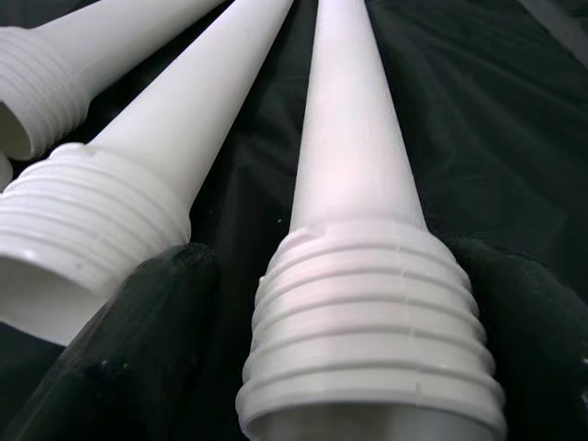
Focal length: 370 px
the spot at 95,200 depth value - 76 mm
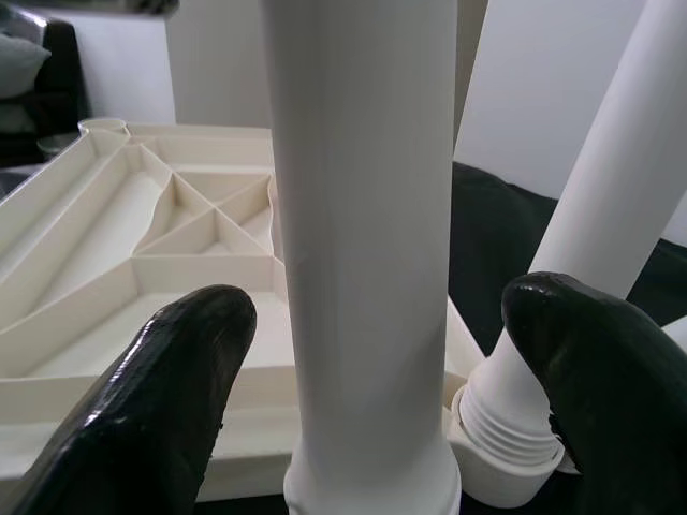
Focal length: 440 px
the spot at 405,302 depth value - 91 mm
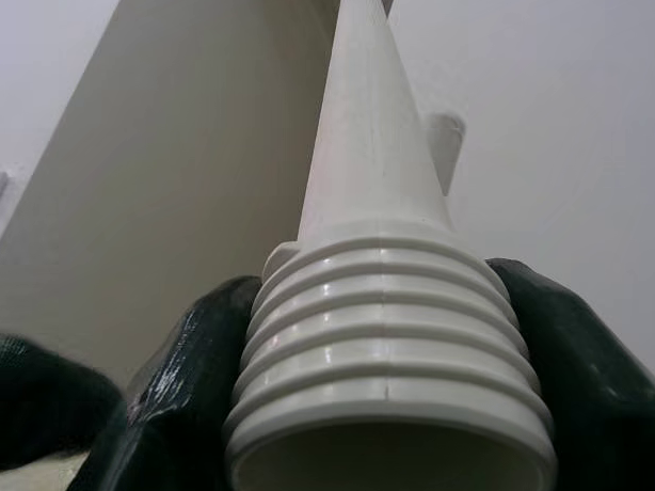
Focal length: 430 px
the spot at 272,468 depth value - 66 mm
